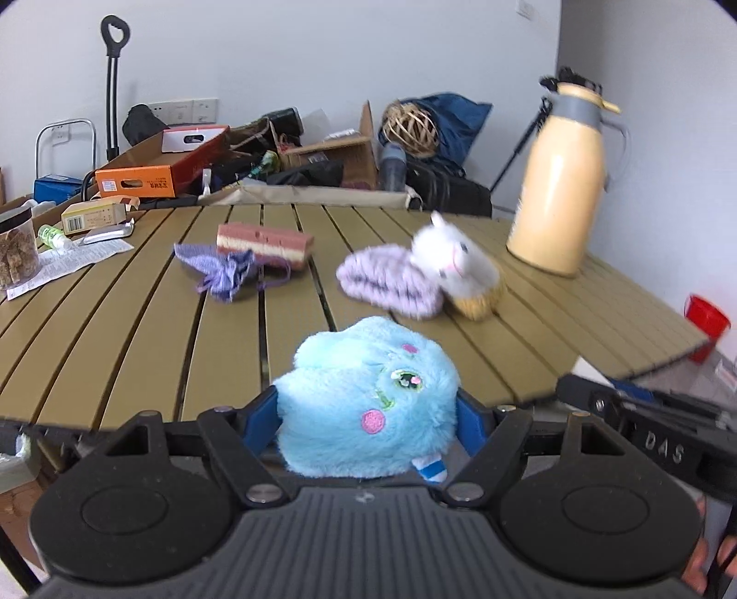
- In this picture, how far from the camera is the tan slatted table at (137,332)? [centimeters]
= 24.9
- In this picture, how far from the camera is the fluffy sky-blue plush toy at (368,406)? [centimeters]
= 12.5
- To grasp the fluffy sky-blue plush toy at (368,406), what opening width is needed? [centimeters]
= 7.2
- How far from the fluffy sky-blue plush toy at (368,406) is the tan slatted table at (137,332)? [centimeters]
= 23.5
